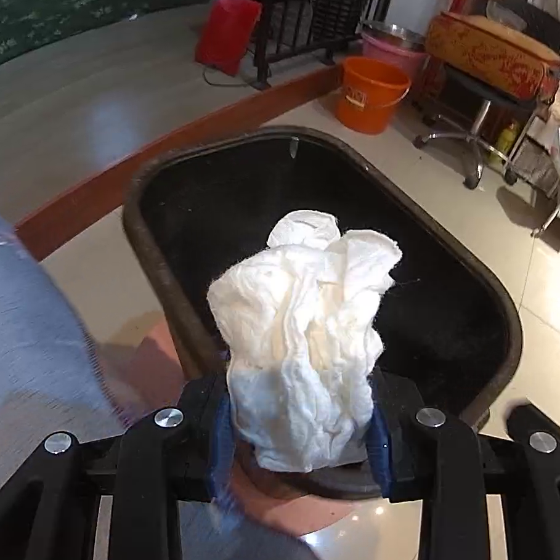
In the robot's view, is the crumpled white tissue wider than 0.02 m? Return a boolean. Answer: true
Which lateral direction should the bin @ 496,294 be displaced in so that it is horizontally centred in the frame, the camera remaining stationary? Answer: left
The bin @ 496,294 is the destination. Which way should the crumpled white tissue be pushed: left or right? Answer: right
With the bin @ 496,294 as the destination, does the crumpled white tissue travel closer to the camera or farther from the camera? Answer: farther
